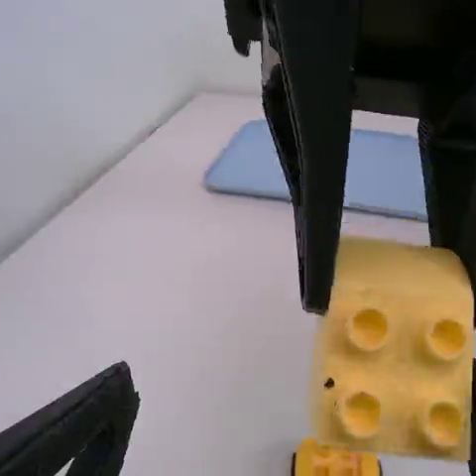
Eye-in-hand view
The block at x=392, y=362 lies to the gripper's right.
